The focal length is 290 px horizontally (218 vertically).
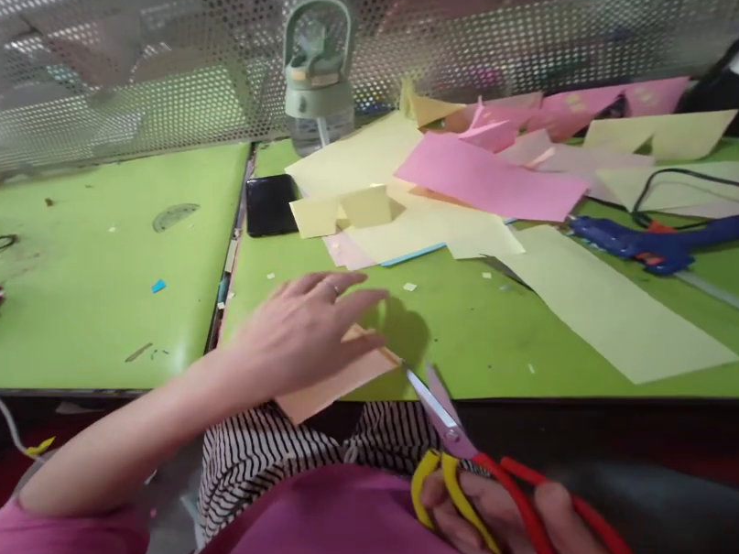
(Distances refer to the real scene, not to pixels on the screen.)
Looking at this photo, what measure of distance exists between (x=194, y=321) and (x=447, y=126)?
1.740 feet

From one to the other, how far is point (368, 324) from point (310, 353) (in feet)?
0.44

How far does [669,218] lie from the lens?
405 millimetres

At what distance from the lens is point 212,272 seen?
33.8cm

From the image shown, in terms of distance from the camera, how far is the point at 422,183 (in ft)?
1.35

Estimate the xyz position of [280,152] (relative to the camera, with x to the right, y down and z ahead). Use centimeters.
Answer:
(-16.6, -31.3, 52.0)

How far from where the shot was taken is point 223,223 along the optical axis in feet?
1.28

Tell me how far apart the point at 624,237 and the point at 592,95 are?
31.4 cm

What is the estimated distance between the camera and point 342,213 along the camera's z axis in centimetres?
38.7

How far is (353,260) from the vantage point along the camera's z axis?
0.35m

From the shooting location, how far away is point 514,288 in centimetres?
34.2

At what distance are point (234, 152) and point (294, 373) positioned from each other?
546mm

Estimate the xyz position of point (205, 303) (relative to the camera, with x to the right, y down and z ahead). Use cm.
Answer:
(-19.3, 4.1, 30.9)

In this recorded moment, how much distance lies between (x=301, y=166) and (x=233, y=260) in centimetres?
24.5

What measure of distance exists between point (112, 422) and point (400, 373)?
9.03 inches

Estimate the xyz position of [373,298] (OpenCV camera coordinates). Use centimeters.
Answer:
(0.1, 2.1, 23.2)

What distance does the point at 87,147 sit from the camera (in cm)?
53.4

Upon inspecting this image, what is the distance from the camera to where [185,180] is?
0.45m
